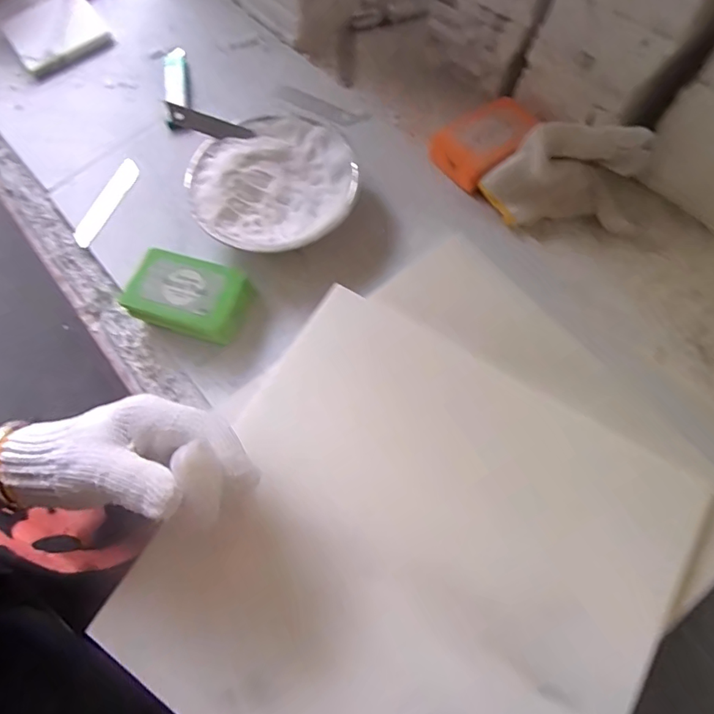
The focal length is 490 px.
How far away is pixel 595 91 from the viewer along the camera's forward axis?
1.375ft

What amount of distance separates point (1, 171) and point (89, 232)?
0.159 m

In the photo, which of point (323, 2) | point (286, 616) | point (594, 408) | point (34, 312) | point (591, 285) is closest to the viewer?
point (286, 616)

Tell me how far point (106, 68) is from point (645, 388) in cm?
64.5

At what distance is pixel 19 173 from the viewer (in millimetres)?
511

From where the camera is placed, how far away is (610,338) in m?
0.407

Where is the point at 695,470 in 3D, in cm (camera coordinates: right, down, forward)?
(23.9, 8.0, 35.7)

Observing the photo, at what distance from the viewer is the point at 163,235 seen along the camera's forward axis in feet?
1.516

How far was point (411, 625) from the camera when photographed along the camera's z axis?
1.063 ft

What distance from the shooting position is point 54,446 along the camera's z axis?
0.292 meters

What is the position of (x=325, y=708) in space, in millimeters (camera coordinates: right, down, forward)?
(-20, 216, 305)

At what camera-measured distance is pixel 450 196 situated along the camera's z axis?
440 mm

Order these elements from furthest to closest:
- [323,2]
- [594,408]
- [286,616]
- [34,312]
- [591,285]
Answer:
1. [34,312]
2. [323,2]
3. [591,285]
4. [594,408]
5. [286,616]

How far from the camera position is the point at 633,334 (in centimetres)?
40.9

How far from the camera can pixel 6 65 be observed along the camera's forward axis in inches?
22.09

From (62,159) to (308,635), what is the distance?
19.95 inches

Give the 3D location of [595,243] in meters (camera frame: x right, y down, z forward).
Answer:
(0.211, -0.101, 0.440)

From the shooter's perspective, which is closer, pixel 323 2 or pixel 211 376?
pixel 211 376

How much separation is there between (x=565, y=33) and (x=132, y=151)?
1.388 feet

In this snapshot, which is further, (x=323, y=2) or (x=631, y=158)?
(x=323, y=2)

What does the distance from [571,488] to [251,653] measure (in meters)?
0.245

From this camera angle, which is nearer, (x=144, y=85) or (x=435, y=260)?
(x=435, y=260)

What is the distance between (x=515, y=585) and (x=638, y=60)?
0.398 meters
